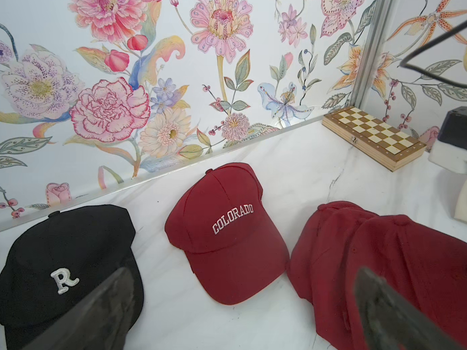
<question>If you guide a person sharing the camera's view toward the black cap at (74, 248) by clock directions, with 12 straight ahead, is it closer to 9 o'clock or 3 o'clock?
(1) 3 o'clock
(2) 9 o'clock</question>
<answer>2</answer>
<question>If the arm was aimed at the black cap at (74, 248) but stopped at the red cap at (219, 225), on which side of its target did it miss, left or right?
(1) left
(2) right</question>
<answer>2</answer>
